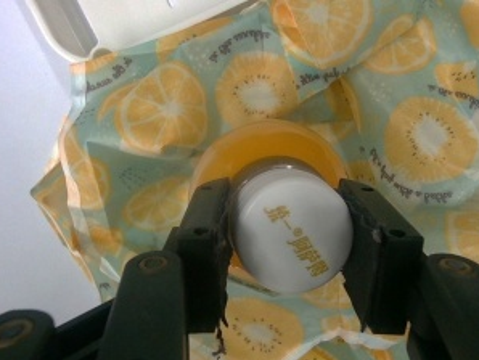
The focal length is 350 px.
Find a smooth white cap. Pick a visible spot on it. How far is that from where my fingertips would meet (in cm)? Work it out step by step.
Where the fingertips would meet: pixel (275, 219), depth ≈ 11.2 cm
Smooth white cap: pixel (291, 233), depth ≈ 8.8 cm
Forward = object depth − fingertip depth = 8.8 − 11.2 = -2.4 cm
Right of the fingertips ≈ 0.2 cm
Down from the fingertips ≈ 0.2 cm
Straight-line distance = √(forward² + right² + down²) = √((-2.4)² + 0.2² + 0.2²) = 2.4 cm
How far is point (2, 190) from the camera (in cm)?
23.9
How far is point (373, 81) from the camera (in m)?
0.192
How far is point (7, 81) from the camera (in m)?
0.228
